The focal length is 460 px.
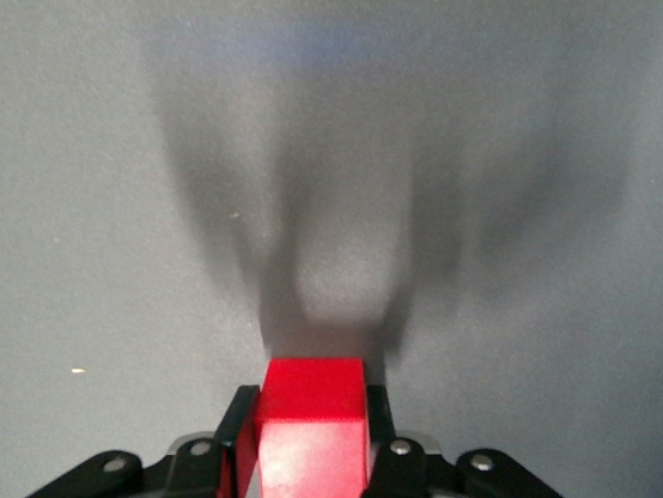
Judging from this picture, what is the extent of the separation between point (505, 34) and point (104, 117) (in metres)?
0.115

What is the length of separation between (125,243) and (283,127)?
65 mm

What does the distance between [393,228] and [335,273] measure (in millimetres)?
24

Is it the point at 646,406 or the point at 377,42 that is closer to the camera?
the point at 377,42

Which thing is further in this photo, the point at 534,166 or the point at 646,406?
the point at 646,406

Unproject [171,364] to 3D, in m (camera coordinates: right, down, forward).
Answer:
(-0.059, 0.043, 0.170)

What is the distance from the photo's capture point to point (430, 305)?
15.7 centimetres

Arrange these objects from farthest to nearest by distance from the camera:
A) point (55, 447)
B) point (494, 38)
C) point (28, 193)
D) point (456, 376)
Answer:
1. point (55, 447)
2. point (456, 376)
3. point (28, 193)
4. point (494, 38)

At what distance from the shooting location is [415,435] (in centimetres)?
13.2

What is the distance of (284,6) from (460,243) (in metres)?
0.086

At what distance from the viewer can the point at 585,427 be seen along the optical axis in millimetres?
175

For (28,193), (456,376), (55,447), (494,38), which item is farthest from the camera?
(55,447)

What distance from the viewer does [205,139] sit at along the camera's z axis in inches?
5.41

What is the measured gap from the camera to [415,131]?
13.4cm

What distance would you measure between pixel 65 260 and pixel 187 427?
0.079 m

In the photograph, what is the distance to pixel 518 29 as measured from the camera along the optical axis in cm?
12.3

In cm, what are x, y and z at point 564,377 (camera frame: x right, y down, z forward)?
(8.5, 4.7, 16.6)

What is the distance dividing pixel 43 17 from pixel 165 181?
53 millimetres

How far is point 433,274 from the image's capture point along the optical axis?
0.499 ft

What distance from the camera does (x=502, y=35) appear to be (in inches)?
4.87

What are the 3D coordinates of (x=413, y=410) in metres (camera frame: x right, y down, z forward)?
(0.031, 0.061, 0.174)

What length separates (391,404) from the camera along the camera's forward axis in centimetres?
17.3
